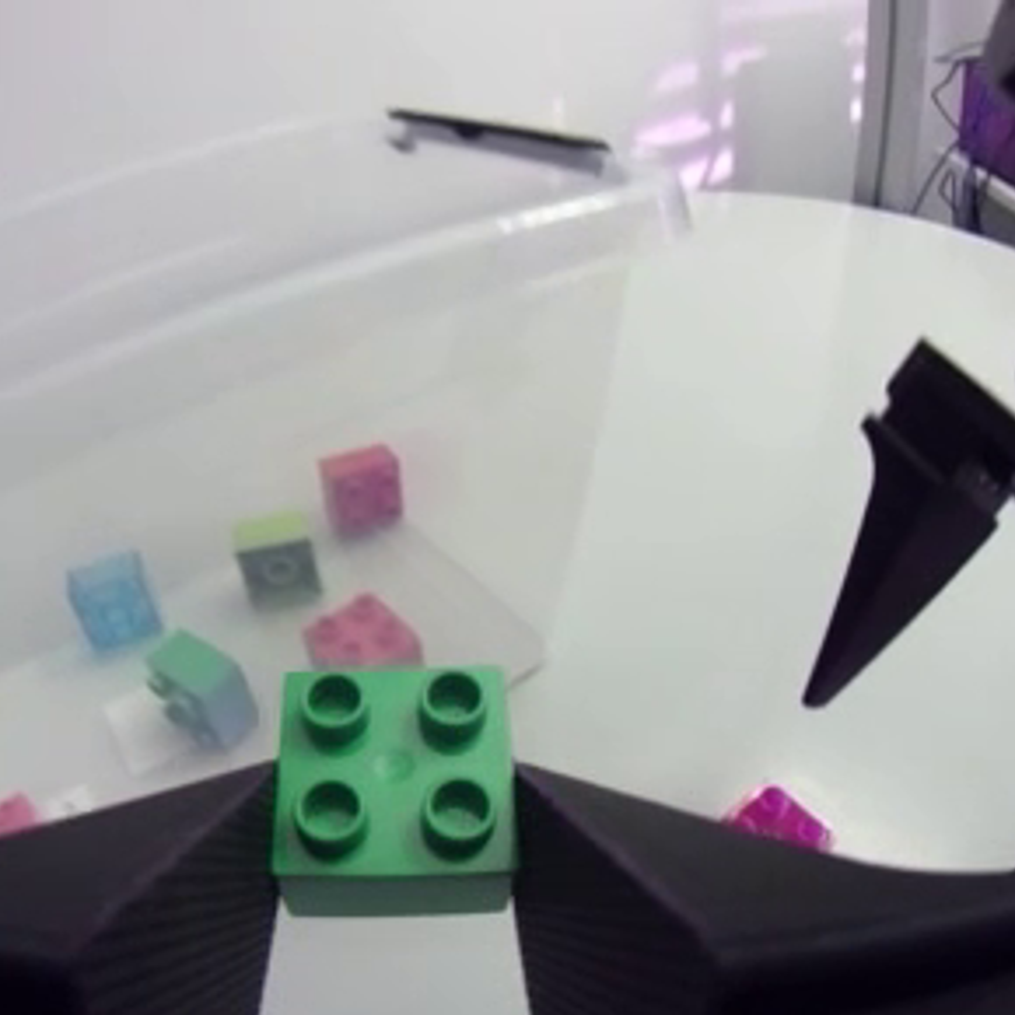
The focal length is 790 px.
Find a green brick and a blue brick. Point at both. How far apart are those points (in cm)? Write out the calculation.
Green brick: pixel (393, 827), depth ≈ 9.7 cm
Blue brick: pixel (113, 596), depth ≈ 16.3 cm
Gap across the image ≈ 6.6 cm
Depth gap = 16.3 − 9.7 = 6.6 cm
Distance = √(gap across the image² + depth gap²) = √(6.6² + 6.6²) = 9.3 cm
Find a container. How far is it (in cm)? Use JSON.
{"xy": [71, 390], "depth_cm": 12.1}
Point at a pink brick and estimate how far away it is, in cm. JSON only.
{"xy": [362, 635], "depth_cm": 22.5}
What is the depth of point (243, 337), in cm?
13.2
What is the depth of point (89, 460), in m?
0.138
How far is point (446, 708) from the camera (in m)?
0.108
